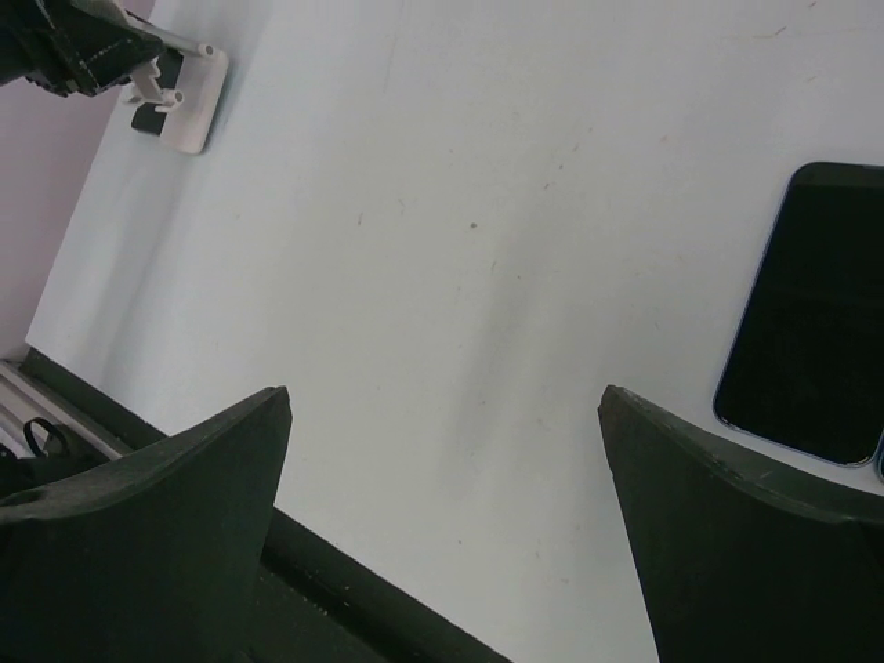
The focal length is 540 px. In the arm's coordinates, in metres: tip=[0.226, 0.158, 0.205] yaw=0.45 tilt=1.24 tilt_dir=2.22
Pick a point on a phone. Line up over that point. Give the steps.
Phone: at (808, 311)
Spot straight below the gripper: (610, 451)
Gap right in the image ≈ 0.107 m
Gap up in the image ≈ 0.063 m
Image right, in the arm's axes = (cos(yaw), sin(yaw)) = (cos(0.45), sin(0.45)) = (0.900, 0.435)
Image up, in the arm's axes = (-sin(yaw), cos(yaw)) = (-0.435, 0.900)
Move = gap right × image right + gap up × image up = 0.107 × (0.900, 0.435) + 0.063 × (-0.435, 0.900) = (0.069, 0.103) m
Target = tip + move = (0.226, 0.158) + (0.069, 0.103) = (0.295, 0.261) m
Distance to move = √(0.069² + 0.103²) = 0.124 m
Lined up already (within 0.02 m)? 0.124 ≥ 0.02, so no
